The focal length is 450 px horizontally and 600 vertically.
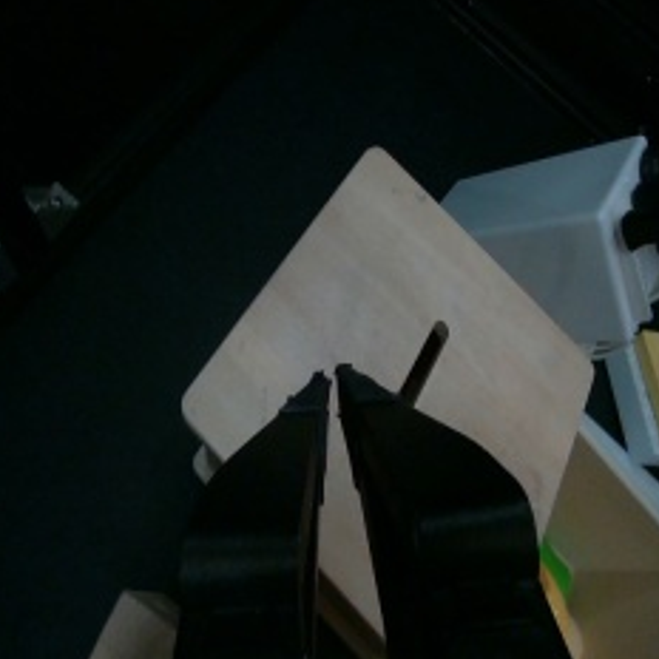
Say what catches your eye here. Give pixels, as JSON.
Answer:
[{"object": "wooden panel", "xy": [390, 325]}]

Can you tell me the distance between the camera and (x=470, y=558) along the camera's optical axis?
0.072 metres

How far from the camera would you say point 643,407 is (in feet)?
1.104

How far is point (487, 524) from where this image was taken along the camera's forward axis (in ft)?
0.238

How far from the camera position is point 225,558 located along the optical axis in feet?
0.230

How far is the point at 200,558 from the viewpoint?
0.070 m

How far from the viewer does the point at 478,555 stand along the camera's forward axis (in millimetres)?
72

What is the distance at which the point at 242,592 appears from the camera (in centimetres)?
7.0

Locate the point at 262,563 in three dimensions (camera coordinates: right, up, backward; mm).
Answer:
(-10, -28, -70)

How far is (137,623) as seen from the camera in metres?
0.132

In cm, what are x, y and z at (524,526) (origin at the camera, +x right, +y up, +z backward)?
(3.2, -2.4, -7.3)
